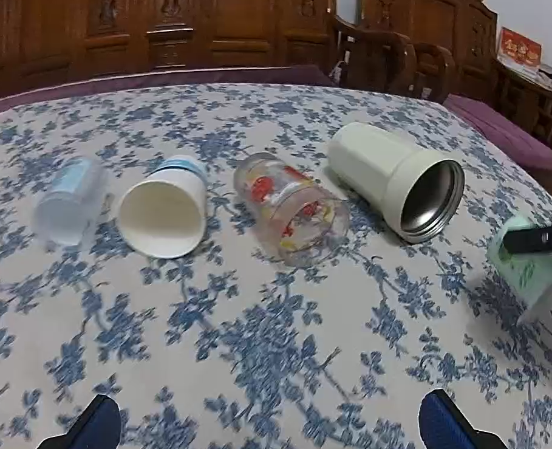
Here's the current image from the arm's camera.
In this photo, does the surface at <294, 113> lie less than 40 cm from the point the shot was taken from?
A: No
B: Yes
A

i need the depth for the surface at <83, 338>
A: 23 cm
B: 38 cm
C: 107 cm
D: 64 cm
A

dist the surface at <248, 296> to the surface at <65, 359>?
A: 24 cm
B: 71 cm
C: 41 cm
D: 14 cm
D

Please compare the surface at <175, 205> and the surface at <65, 359> and say which is nearer to the camera.
A: the surface at <65, 359>
B: the surface at <175, 205>
A

Compute the depth of the surface at <248, 296> in camera coordinates.
A: 28 cm
B: 18 cm
C: 12 cm
D: 8 cm
A

From where this photo was taken, how far away is the surface at <493, 326>?
A: 13 cm
B: 19 cm
C: 28 cm
D: 9 cm
C

what depth is the surface at <165, 395> at
A: 8 cm
B: 20 cm
C: 13 cm
B

What is the direct line distance between the surface at <493, 326> and the surface at <175, 205>?
A: 19 cm
B: 28 cm
B

